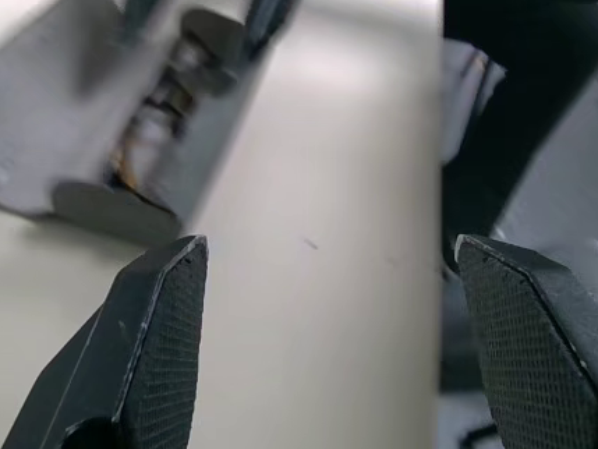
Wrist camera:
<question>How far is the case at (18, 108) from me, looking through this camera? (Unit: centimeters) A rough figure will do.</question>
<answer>25 centimeters.</answer>
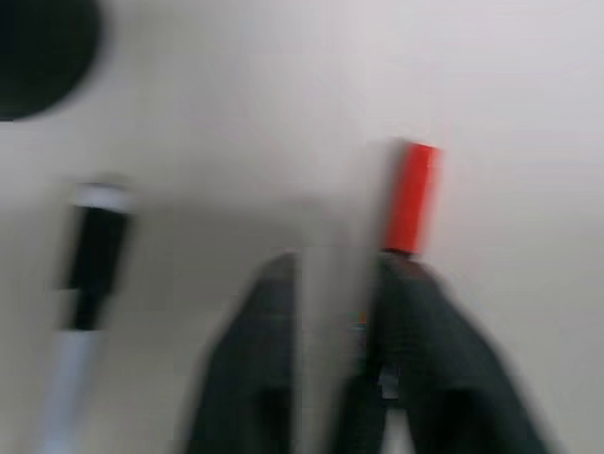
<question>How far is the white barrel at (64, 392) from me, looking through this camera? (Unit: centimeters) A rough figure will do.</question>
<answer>11 centimeters.</answer>
